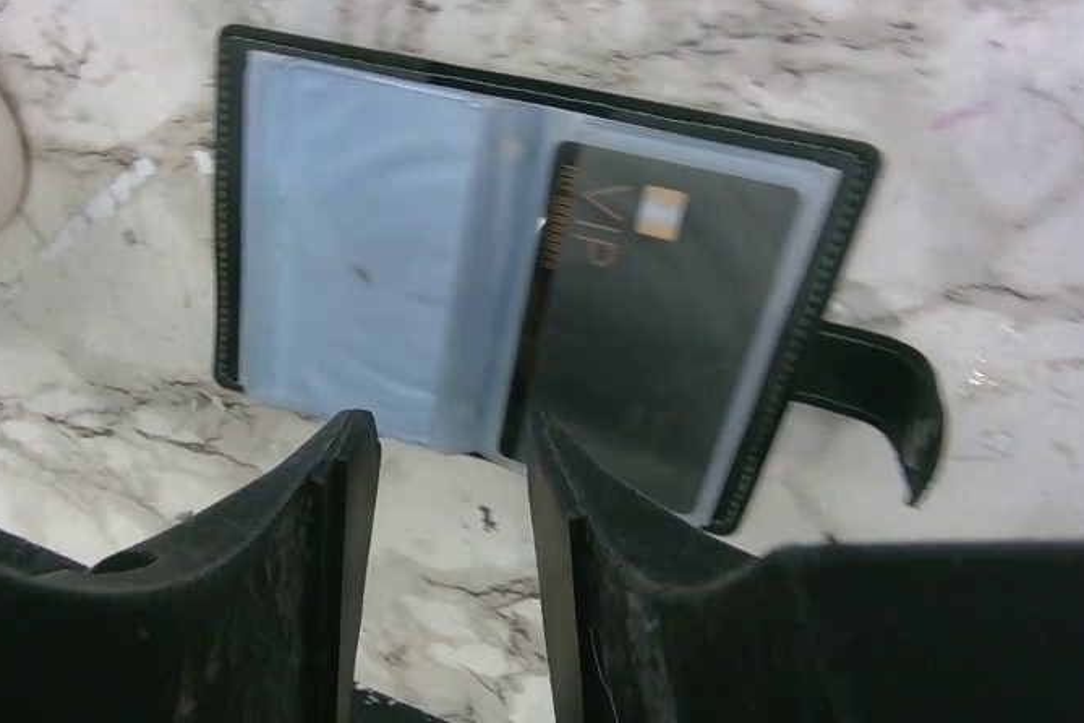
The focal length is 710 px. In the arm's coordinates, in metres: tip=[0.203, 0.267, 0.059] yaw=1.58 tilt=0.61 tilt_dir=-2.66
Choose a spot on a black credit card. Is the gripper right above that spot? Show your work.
Black credit card: pixel (666, 310)
Going straight down, the gripper lands at: (496, 367)
Error right in the picture ≈ 0.041 m
Error up in the picture ≈ 0.020 m
Picture right, in the arm's axes = (cos(yaw), sin(yaw)) = (cos(1.58), sin(1.58)) = (-0.009, 1.000)
Picture up, in the arm's axes = (-sin(yaw), cos(yaw)) = (-1.000, -0.009)
Move = error right · picture right + error up · picture up = 0.041 · (-0.009, 1.000) + 0.020 · (-1.000, -0.009) = (-0.020, 0.041) m
New position = tip + move = (0.203, 0.267) + (-0.020, 0.041) = (0.183, 0.308) m
Distance to move = √((-0.020)² + 0.041²) = 0.046 m
Lined up (within 0.02 m)? 0.046 ≥ 0.02, so no
